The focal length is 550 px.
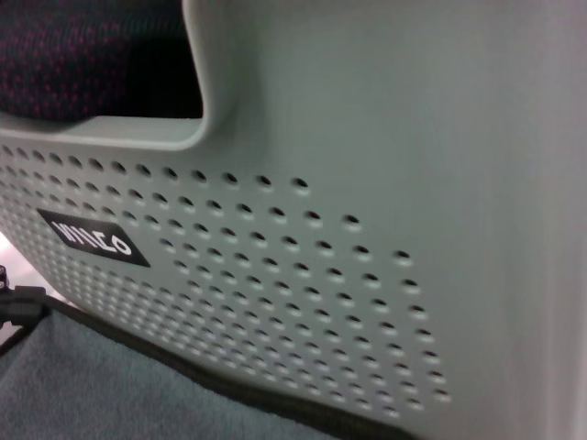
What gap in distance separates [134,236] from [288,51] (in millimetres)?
116

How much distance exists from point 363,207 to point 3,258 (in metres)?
0.374

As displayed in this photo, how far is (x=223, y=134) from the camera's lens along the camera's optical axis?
0.427 ft

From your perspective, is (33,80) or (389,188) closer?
(389,188)

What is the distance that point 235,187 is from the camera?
0.479 ft

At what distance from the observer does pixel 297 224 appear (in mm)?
146

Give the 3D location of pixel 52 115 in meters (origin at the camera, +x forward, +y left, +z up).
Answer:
(0.154, 0.068, 0.029)

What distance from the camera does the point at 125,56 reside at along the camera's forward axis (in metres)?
0.144

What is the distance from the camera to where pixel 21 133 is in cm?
16.6

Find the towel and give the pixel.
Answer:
[93,385]

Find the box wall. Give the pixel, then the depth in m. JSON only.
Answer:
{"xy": [413, 137], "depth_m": 0.106}

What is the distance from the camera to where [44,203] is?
220mm

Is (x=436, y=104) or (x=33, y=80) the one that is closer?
(x=436, y=104)

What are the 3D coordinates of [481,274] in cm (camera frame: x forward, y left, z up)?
(12.7, -4.2, -1.2)

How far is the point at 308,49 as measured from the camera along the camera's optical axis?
0.336ft

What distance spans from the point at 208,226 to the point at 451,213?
79mm

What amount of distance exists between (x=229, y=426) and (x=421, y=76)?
0.210 m

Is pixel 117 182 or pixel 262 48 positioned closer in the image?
pixel 262 48

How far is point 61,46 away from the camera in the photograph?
147mm
